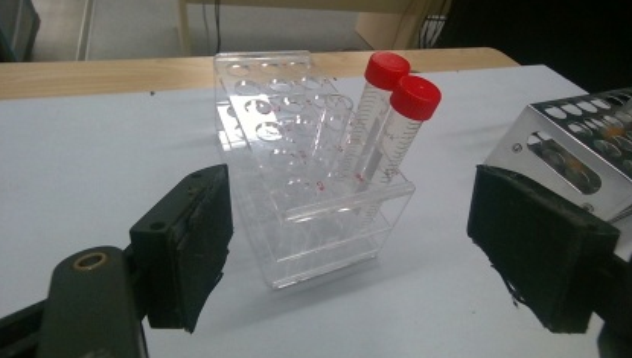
In this image, which is closer: pixel (x=55, y=37) or the rack at (x=314, y=209)?
(A) pixel (x=55, y=37) (B) the rack at (x=314, y=209)
(B) the rack at (x=314, y=209)
The red-capped tubes at (x=398, y=104): more than 10 cm from the lens or not?
(A) Yes (B) No
(A) Yes
Not the pixel distance, the real one: how far is the rack at (x=314, y=209) from the red-capped tubes at (x=398, y=104)?
(A) 9.0 cm (B) 6.3 cm
(B) 6.3 cm
